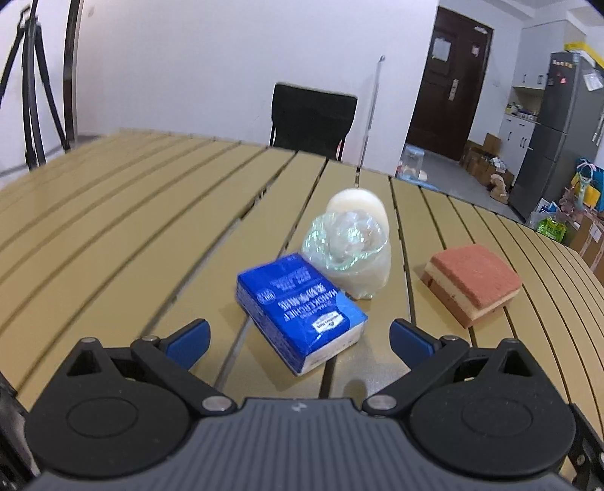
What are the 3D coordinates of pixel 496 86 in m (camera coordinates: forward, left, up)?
(2.663, -2.676, 2.284)

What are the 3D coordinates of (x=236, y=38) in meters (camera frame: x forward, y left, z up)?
(1.333, 0.396, 1.315)

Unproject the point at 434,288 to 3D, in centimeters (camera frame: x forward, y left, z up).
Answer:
(23.6, -12.2, -3.2)

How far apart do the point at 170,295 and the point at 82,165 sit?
377 millimetres

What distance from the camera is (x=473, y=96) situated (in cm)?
286.7

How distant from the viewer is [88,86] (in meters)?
1.639

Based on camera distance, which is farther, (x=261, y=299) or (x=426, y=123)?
(x=426, y=123)

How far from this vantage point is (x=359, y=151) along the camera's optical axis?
1.593 metres

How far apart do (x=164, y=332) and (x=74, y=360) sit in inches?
3.91

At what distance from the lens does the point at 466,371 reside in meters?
0.082

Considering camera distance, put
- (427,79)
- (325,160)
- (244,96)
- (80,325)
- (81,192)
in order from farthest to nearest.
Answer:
(427,79), (244,96), (325,160), (81,192), (80,325)

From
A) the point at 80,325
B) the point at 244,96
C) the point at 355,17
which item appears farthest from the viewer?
the point at 244,96

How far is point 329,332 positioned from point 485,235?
1.156 ft

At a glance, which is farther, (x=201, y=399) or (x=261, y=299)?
(x=261, y=299)

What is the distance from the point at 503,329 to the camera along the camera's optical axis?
0.686 feet

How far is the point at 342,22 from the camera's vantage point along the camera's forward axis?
3.878ft

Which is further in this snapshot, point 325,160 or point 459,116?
point 459,116

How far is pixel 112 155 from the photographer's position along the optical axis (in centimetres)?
40.9

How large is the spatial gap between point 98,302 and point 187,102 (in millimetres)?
1910

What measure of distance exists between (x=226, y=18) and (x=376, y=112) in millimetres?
1126

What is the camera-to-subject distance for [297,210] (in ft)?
1.065

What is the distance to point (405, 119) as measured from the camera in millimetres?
1419
